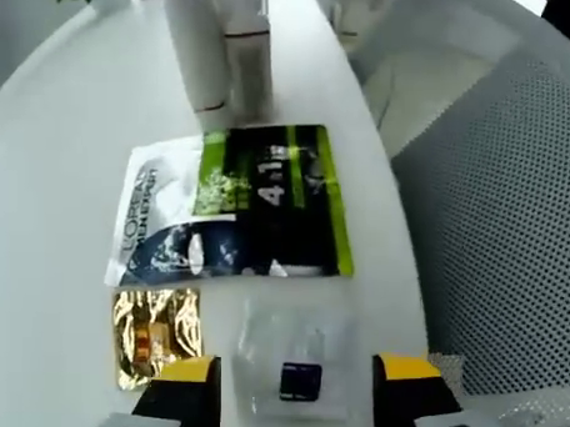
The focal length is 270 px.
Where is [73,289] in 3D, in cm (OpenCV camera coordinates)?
(-15.6, 4.9, 14.2)

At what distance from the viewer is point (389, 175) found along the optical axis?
0.599ft

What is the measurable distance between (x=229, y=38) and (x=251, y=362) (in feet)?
0.616

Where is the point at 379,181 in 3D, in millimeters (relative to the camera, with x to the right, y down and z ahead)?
(67, -24, 180)

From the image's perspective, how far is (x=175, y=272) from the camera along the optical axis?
0.146 meters

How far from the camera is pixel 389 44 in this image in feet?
0.787

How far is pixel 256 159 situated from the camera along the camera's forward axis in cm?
18.4

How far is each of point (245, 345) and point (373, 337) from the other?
72mm

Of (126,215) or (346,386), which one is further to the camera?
(126,215)

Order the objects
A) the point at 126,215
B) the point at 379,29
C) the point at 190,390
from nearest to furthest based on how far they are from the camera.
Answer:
the point at 190,390 < the point at 126,215 < the point at 379,29

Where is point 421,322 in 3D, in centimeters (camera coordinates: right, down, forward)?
(8.3, 6.4, 13.5)

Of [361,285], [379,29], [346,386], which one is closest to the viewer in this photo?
[346,386]

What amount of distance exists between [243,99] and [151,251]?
122 mm

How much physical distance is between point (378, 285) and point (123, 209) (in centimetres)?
18.2

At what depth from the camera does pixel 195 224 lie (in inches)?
6.33

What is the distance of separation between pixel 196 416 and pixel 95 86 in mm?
388

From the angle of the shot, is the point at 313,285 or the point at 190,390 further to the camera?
the point at 313,285

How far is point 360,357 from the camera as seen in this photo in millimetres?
127

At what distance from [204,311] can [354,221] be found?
10.7 centimetres

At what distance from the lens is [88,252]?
0.508ft

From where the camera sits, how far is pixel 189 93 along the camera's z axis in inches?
6.25

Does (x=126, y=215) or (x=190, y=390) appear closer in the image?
(x=190, y=390)

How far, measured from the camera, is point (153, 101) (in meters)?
0.228
